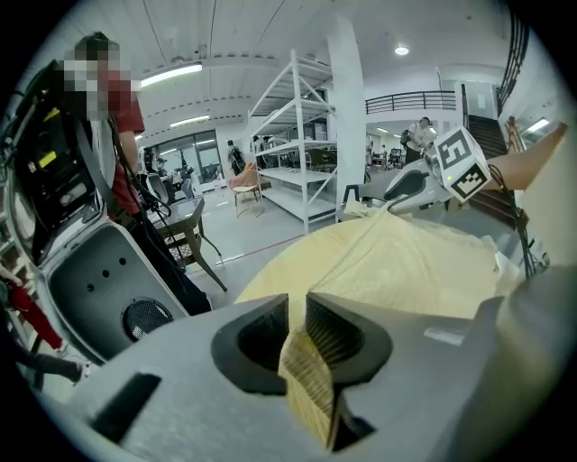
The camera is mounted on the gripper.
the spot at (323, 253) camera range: 8.6 in
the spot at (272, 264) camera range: 8.2 in
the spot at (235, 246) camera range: 62.2 in
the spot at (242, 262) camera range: 52.4 in
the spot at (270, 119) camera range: 59.8 in
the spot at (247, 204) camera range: 115.1 in
